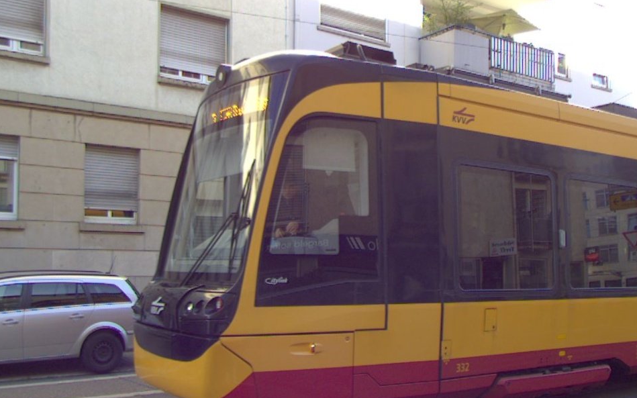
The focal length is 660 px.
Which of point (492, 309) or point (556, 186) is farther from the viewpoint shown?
point (556, 186)

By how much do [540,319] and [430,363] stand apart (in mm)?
1577

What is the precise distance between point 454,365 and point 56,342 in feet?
21.0

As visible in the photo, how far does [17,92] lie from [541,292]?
1084 cm

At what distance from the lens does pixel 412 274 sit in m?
6.06

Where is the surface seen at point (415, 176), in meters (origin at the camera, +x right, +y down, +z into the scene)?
(0.90, -0.20, 6.11)

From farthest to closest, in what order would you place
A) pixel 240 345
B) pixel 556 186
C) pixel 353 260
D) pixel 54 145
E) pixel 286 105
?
pixel 54 145 → pixel 556 186 → pixel 286 105 → pixel 353 260 → pixel 240 345

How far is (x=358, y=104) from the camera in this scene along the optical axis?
5946 mm

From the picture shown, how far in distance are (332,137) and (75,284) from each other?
19.7 ft

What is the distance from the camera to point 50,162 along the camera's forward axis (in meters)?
13.6

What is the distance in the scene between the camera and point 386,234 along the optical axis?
19.3ft

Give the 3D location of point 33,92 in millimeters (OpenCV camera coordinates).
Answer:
(-5728, -2037, 13435)

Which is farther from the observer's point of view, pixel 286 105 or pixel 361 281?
pixel 286 105

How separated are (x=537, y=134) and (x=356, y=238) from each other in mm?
2430

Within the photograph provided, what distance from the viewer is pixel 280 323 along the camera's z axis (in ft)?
17.9

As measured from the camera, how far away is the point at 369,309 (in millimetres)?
5750

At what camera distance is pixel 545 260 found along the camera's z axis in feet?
27.2

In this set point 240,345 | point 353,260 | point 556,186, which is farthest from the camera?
point 556,186

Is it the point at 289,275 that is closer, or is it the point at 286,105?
the point at 289,275

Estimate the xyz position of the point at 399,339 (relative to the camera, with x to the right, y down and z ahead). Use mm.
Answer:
(730, 1226, 5901)

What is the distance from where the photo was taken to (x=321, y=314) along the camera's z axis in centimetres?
558

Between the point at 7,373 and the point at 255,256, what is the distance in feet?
18.6

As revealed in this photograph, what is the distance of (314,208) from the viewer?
6.65 m
